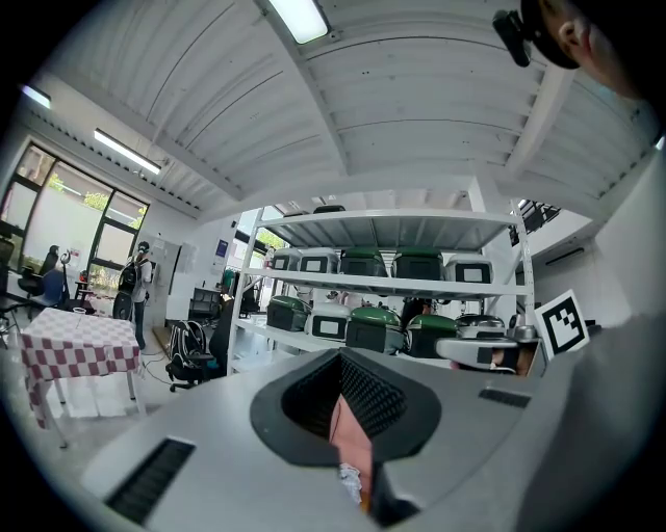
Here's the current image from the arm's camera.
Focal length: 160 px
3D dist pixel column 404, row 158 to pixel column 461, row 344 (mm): 1928
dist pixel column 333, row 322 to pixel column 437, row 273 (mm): 704
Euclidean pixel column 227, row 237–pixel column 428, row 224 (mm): 4703
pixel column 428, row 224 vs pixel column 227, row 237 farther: pixel column 227, row 237
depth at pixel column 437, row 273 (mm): 794
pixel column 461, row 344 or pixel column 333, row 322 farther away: pixel column 333, row 322
